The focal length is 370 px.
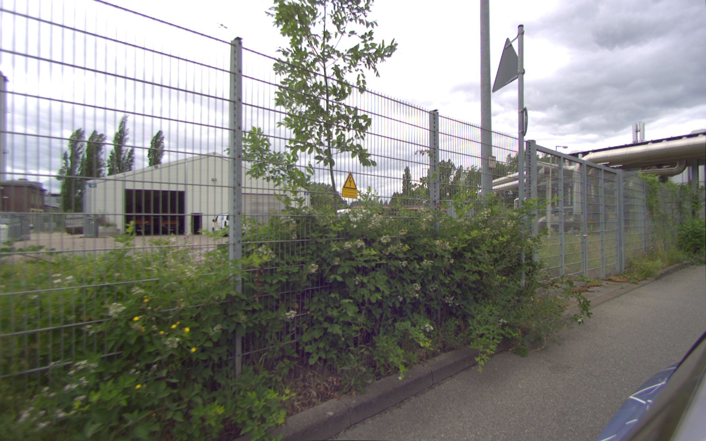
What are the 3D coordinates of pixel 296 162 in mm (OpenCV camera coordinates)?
(-521, -517, 3657)

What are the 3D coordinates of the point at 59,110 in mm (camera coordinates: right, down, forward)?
(-1546, -543, 1953)

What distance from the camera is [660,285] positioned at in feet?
27.1

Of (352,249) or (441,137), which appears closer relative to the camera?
(352,249)

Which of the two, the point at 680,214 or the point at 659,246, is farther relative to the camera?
the point at 680,214

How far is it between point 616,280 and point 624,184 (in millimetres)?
2399

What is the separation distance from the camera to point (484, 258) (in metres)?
4.66

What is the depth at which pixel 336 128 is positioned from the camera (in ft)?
11.2

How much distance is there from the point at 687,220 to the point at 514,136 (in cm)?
1330

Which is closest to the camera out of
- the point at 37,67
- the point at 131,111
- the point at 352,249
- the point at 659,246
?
the point at 37,67

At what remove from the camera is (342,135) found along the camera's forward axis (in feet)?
11.5

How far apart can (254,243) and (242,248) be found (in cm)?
21

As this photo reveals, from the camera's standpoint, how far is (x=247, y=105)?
8.92 feet

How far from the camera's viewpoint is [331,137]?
3.50m

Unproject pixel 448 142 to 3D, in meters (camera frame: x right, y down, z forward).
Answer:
(1.24, -0.88, 4.52)

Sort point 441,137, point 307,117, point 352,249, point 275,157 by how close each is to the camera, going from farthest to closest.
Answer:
point 441,137
point 275,157
point 352,249
point 307,117

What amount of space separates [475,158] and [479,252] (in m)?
1.20

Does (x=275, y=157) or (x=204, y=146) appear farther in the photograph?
(x=275, y=157)

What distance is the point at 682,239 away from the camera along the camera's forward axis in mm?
13258

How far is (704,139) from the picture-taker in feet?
61.7

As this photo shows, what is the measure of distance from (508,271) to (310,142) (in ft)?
12.7

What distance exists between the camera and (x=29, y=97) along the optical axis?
1920 mm

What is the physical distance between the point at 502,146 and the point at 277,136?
3726 millimetres
